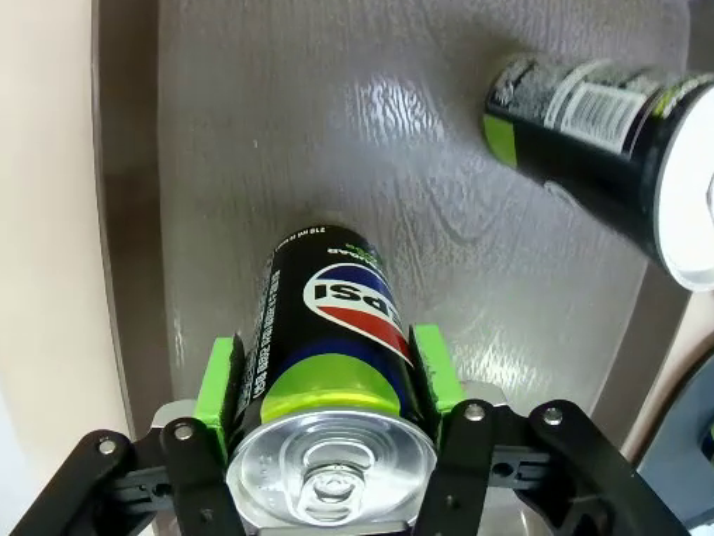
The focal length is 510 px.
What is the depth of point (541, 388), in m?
0.26
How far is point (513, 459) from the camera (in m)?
0.09
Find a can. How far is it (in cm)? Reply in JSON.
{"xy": [333, 450], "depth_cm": 9.9}
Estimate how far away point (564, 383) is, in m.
0.26
